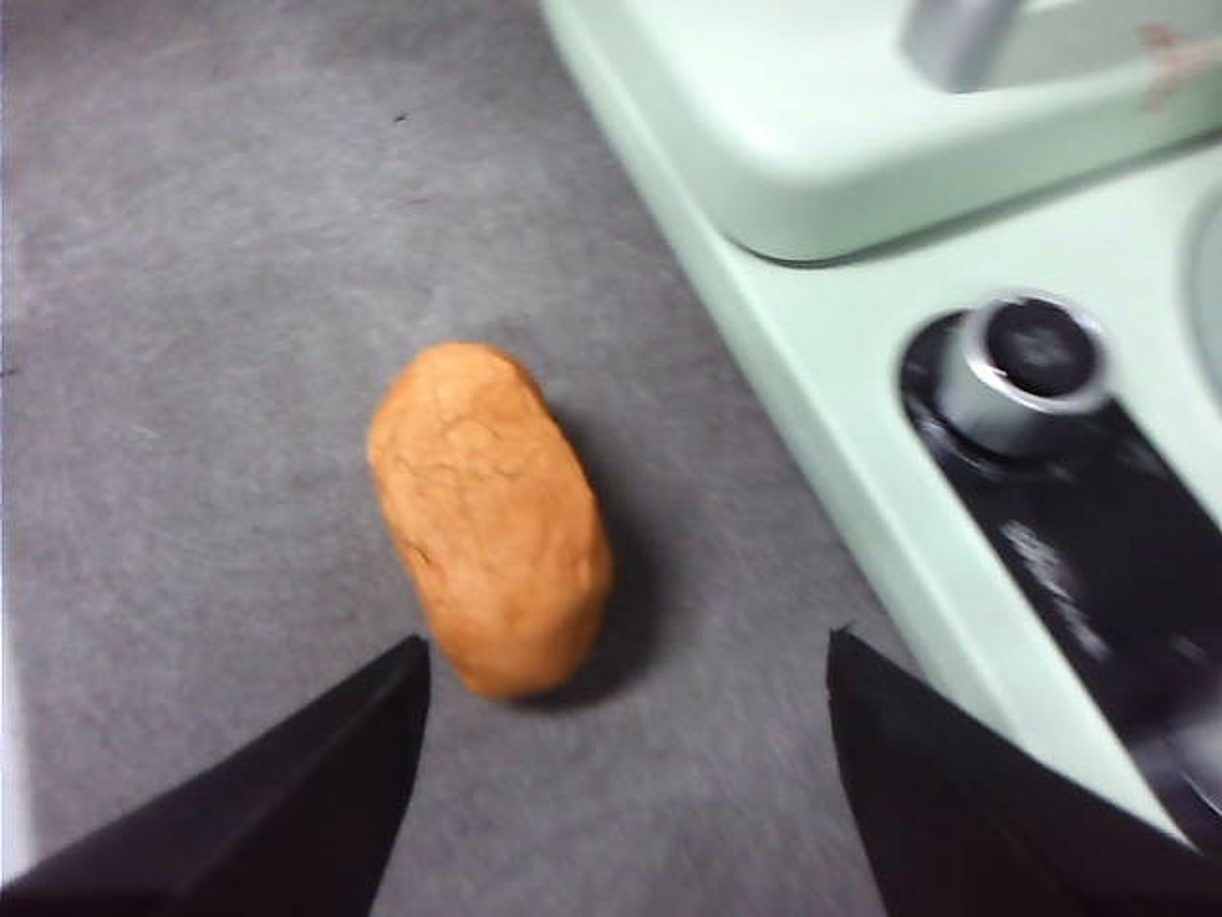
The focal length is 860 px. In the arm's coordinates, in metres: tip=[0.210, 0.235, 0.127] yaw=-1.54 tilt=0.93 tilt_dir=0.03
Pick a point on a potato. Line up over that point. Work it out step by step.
Potato: pixel (491, 516)
Going straight down, the gripper lands at: (623, 804)
Error right in the image ≈ -0.031 m
Error up in the image ≈ 0.053 m
Image right, in the arm's axes = (cos(yaw), sin(yaw)) = (cos(-1.54), sin(-1.54)) = (0.031, -1.000)
Image up, in the arm's axes = (-sin(yaw), cos(yaw)) = (1.000, 0.031)
Move = error right · image right + error up · image up = -0.031 · (0.031, -1.000) + 0.053 · (1.000, 0.031) = (0.052, 0.033) m
New position = tip + move = (0.210, 0.235) + (0.052, 0.033) = (0.262, 0.268) m
Length of the move = √(0.052² + 0.033²) = 0.062 m
Lined up before the move (within 0.02 m)? 0.062 ≥ 0.02, so no
